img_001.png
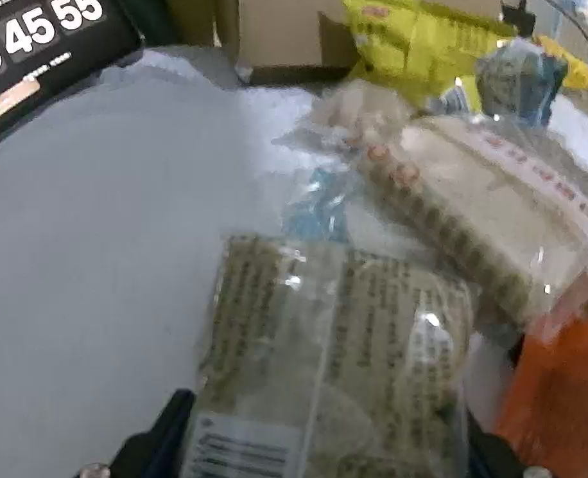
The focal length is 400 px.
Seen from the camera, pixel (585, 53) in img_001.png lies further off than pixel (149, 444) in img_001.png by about 0.345 m.
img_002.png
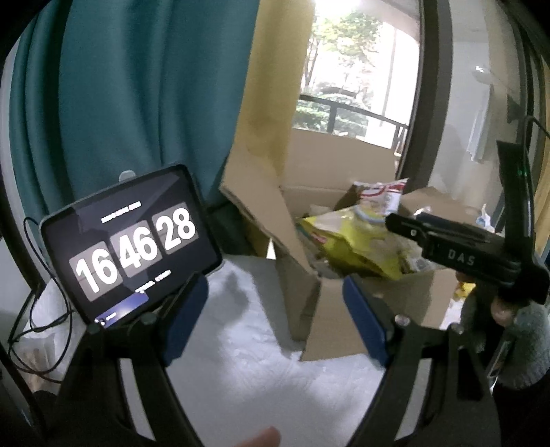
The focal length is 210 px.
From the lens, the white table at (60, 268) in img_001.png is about 0.170 m away.
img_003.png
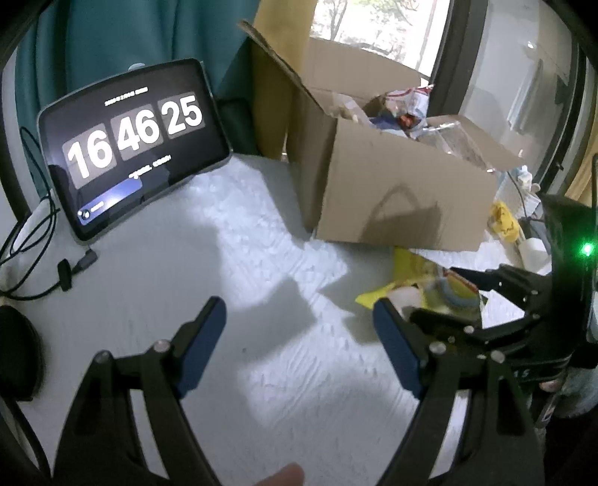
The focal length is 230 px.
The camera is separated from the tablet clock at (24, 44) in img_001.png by 0.292 m.
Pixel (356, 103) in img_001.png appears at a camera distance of 0.243 m.
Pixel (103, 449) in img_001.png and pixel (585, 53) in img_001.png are 0.697 m apart.
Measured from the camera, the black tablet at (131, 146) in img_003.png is 0.199 m away.
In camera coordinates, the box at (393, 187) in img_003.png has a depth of 0.191 m.
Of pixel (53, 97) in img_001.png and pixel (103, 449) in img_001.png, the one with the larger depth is pixel (53, 97) in img_001.png.
